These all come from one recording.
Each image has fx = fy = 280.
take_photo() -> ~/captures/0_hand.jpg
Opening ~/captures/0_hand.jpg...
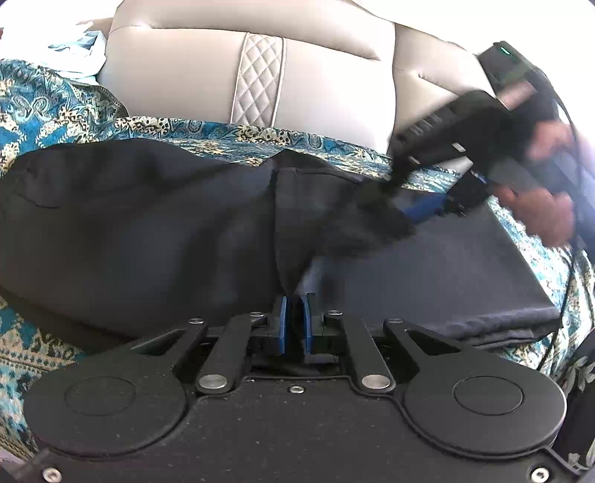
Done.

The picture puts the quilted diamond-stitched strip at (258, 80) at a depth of 0.472 metres.
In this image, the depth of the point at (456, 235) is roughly 0.241 metres.
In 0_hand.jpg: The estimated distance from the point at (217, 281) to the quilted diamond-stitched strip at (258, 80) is 0.446 metres.
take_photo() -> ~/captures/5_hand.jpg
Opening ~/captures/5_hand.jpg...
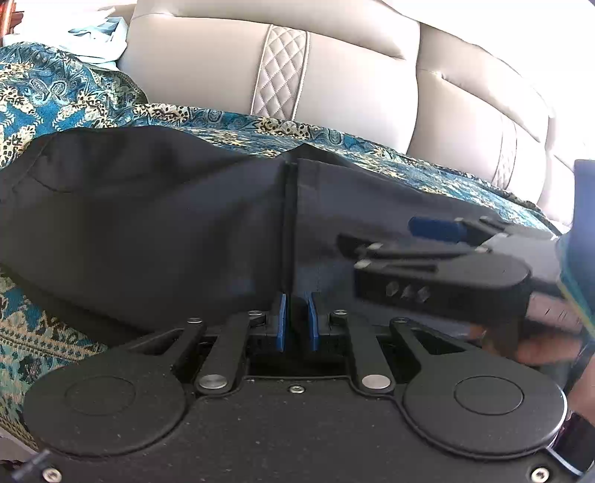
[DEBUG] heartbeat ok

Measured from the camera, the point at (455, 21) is 0.486 metres away.
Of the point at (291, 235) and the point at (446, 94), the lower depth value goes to the point at (291, 235).
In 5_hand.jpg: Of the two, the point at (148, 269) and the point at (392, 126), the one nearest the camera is the point at (148, 269).
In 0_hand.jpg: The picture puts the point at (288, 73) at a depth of 0.483 metres.
